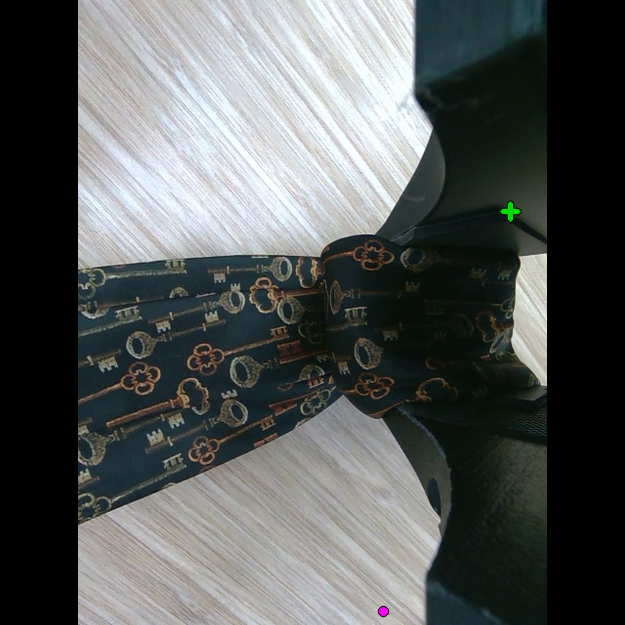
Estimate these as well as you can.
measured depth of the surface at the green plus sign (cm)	7.2
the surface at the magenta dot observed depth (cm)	15.6
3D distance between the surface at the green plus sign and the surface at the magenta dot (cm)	16.6
